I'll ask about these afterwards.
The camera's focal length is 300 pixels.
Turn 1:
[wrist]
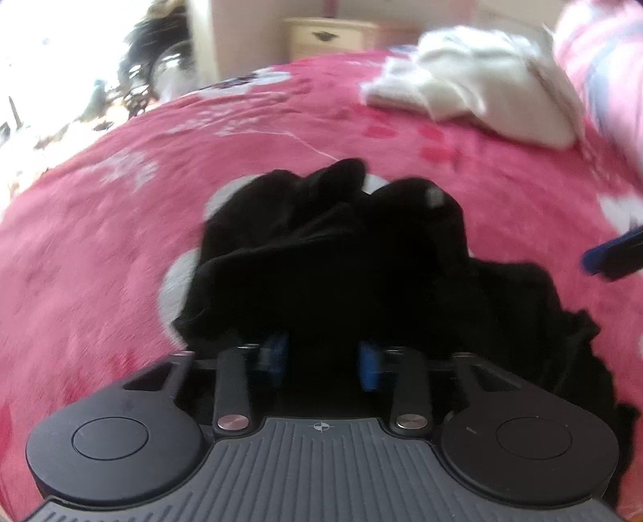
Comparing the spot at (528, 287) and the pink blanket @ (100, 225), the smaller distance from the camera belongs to the spot at (528, 287).
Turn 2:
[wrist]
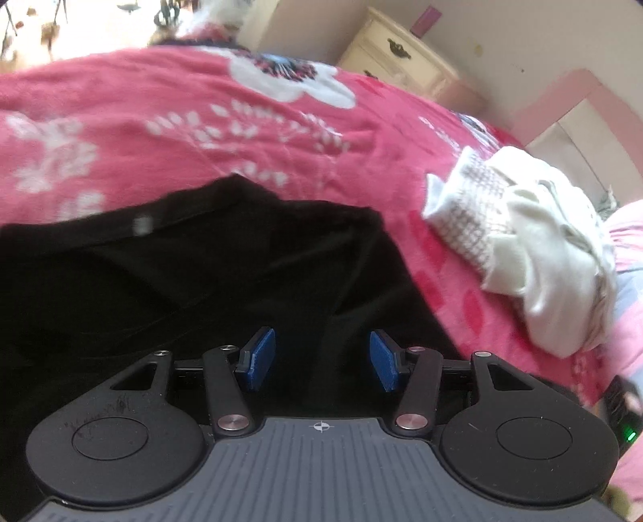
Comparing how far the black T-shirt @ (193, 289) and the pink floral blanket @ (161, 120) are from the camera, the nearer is the black T-shirt.
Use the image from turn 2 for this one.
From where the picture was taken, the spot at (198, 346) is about 0.154 meters away.
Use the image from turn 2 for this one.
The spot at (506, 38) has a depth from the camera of 0.885 meters.
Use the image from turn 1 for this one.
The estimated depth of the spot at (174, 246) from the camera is 0.237 meters.
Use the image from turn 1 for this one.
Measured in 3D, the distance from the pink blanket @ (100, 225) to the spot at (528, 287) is 0.379 meters.
